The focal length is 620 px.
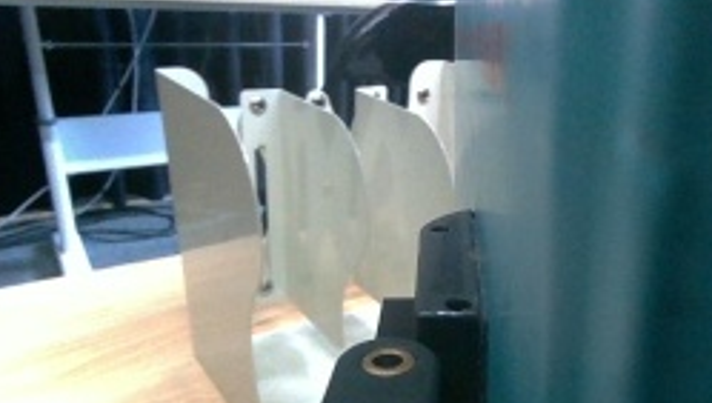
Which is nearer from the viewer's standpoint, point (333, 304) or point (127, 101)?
point (333, 304)

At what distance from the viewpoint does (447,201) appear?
33.4 centimetres

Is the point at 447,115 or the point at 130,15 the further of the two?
the point at 130,15

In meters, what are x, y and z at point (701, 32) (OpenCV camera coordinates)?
(0.020, -0.010, 0.034)

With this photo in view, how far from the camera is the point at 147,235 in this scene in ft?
6.483

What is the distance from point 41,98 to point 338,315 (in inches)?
58.87

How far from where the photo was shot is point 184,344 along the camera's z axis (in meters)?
0.404

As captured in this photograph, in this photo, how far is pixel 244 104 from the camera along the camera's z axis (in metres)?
0.369

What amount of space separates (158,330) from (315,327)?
0.111 meters

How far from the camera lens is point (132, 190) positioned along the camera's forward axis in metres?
2.148

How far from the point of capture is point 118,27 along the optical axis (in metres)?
1.854

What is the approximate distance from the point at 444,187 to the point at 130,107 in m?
1.753

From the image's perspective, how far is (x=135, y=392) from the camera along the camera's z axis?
0.360m

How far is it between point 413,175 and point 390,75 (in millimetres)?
756

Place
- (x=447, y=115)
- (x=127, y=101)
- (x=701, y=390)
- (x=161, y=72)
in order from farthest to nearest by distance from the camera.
(x=127, y=101) → (x=447, y=115) → (x=161, y=72) → (x=701, y=390)

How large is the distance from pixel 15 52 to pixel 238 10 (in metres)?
0.702

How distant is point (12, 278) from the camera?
171.6cm

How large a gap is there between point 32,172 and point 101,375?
1.677 meters

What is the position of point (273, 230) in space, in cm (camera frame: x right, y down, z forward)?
(-5.0, 1.8, 40.0)

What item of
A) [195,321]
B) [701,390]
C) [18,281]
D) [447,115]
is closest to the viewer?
[701,390]

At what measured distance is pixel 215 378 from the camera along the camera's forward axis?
1.183 feet

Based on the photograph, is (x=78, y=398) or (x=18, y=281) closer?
(x=78, y=398)

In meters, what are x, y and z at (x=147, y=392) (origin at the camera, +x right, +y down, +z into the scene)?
(-0.115, 0.108, 0.360)
